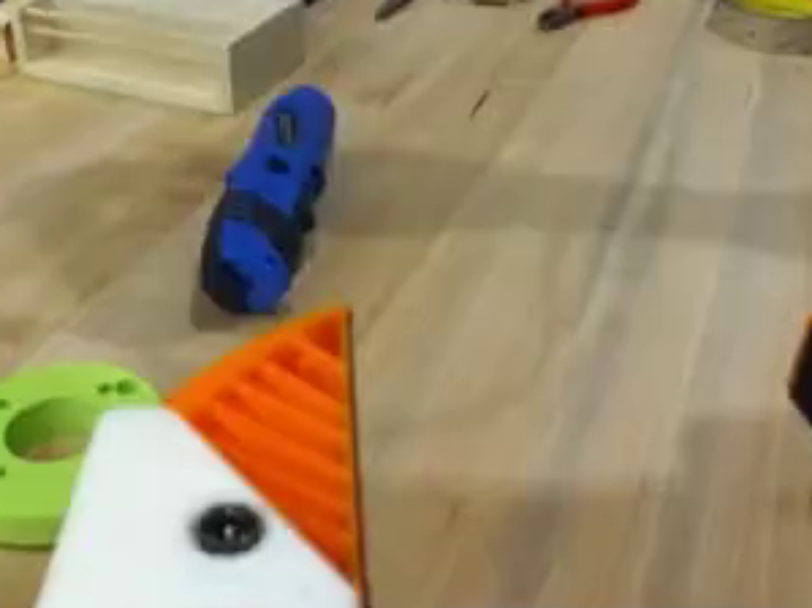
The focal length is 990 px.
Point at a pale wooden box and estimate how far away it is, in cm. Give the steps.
Location: (126, 31)
Edge pixels: (18, 17), (300, 60)
Apparent size = sqrt((300 - 18)^2 + (60 - 17)^2) = 285 px
Physical size: about 21.1 cm
Depth = focal length * physical size / apparent size = 990 * 21.1 / 285 = 73.3 cm
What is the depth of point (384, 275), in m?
0.514
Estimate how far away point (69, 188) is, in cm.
59.2
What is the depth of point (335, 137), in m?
0.650
